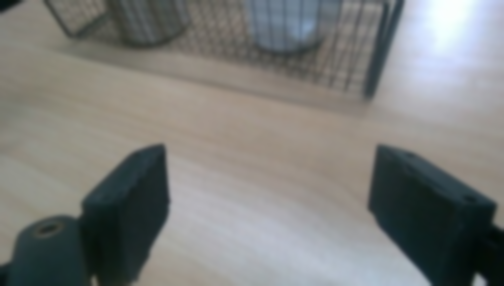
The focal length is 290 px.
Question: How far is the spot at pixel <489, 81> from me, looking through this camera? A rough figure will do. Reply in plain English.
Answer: The camera sees the spot at pixel <489, 81> at a depth of 23cm.

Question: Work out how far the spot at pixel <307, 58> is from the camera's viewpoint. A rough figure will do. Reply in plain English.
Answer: Relative to the camera, the spot at pixel <307, 58> sits at a depth of 27cm.

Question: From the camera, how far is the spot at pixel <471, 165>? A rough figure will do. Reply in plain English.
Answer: The z-distance from the camera to the spot at pixel <471, 165> is 18cm.

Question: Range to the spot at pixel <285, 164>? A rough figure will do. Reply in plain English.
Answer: The spot at pixel <285, 164> lies at roughly 20cm from the camera.

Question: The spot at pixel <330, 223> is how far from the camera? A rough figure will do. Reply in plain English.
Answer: Along the camera's viewing axis, the spot at pixel <330, 223> is 17cm out.

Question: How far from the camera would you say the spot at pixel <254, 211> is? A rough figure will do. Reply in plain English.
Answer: Along the camera's viewing axis, the spot at pixel <254, 211> is 18cm out.

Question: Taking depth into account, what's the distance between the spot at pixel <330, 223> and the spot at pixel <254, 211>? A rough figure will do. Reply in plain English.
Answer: A straight line from the spot at pixel <330, 223> to the spot at pixel <254, 211> would be 5cm long.

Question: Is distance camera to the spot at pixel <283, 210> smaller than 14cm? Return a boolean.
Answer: False

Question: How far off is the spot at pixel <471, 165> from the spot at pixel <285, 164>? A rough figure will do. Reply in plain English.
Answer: The actual distance between the spot at pixel <285, 164> and the spot at pixel <471, 165> is close to 12cm.

